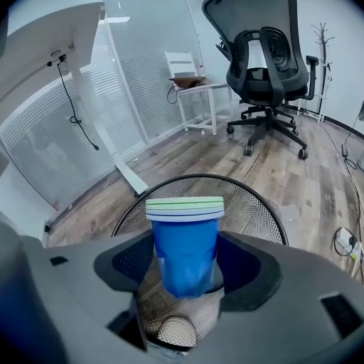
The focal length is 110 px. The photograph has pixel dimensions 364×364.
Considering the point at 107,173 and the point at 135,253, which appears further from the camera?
the point at 107,173

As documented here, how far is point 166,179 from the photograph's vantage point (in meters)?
0.626

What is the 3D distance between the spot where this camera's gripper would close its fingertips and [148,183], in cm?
56.5

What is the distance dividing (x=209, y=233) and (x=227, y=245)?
0.021m

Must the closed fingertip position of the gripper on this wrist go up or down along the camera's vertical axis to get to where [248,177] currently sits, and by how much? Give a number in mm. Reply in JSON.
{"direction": "up", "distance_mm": 69}

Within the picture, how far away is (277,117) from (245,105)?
3.186 ft

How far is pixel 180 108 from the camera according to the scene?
0.983m

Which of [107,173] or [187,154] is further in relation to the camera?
[107,173]

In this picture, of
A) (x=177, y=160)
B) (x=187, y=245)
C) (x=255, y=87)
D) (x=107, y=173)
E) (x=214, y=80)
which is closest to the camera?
(x=187, y=245)

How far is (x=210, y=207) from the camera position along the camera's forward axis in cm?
8.7

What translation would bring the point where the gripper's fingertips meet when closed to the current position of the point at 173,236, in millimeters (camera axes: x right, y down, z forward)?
(-4, -1, -23)

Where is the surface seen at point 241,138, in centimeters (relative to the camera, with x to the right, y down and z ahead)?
(48.3, -34.8, 76.8)

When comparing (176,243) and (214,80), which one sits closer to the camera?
(176,243)

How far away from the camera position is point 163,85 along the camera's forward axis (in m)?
0.845

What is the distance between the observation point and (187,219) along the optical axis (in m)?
0.081

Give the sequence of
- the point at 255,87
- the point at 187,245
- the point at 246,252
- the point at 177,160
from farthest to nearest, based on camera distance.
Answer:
the point at 177,160 > the point at 255,87 > the point at 187,245 > the point at 246,252

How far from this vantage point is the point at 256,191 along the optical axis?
41.7 cm

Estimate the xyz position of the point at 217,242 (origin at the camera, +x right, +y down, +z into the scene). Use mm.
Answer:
(35, 61, 99)

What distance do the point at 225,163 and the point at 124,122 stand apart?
0.883 meters

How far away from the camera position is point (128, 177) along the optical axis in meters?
0.603

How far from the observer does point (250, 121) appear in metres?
0.705

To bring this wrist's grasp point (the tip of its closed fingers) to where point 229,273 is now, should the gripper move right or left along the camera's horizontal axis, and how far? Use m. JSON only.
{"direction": "right", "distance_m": 0.048}

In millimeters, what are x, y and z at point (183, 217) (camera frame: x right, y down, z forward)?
(1, 28, 81)

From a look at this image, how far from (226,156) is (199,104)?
1.083 metres

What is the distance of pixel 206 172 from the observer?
0.586 metres

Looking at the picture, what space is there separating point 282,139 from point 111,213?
1.328 m

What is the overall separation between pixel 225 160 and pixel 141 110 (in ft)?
2.824
